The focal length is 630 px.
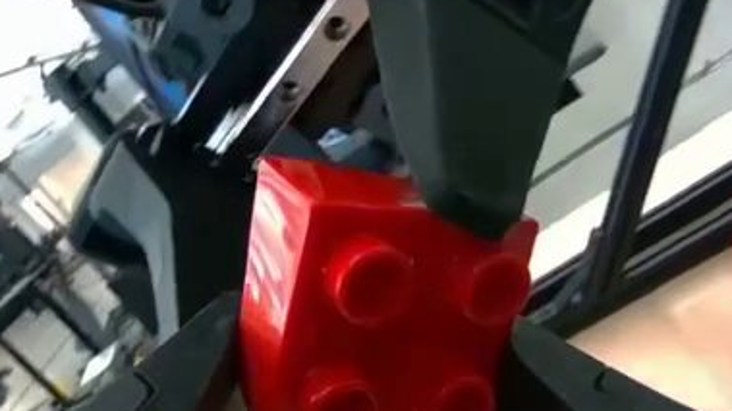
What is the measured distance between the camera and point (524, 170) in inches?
3.44

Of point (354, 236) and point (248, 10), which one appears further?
point (248, 10)

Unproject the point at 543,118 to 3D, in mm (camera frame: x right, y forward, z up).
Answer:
(25, 94, 13)

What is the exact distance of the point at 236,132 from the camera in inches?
6.23

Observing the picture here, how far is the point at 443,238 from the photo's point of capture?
7.7 cm

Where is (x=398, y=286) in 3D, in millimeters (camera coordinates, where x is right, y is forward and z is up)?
(4, 73, -9)

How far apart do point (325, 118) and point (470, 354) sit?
0.301ft

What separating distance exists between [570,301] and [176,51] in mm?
468

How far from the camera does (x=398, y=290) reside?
73 mm

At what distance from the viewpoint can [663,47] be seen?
1.567 ft

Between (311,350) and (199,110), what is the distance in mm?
98

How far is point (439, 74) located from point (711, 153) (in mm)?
641

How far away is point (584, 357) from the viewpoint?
0.267 ft

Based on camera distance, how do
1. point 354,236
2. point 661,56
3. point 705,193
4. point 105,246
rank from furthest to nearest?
point 705,193, point 661,56, point 105,246, point 354,236

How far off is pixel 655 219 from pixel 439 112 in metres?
0.55

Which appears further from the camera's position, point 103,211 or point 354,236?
point 103,211

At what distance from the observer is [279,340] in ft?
0.25

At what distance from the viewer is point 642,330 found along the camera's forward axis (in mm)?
510

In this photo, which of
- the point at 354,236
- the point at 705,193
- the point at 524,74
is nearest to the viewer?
the point at 354,236

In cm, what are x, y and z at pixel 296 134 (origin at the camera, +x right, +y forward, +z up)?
(-1.8, 15.9, 1.8)

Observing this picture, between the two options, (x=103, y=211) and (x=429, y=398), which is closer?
(x=429, y=398)

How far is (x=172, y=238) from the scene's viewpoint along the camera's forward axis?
14.4 centimetres

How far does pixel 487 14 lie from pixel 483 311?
4.4cm
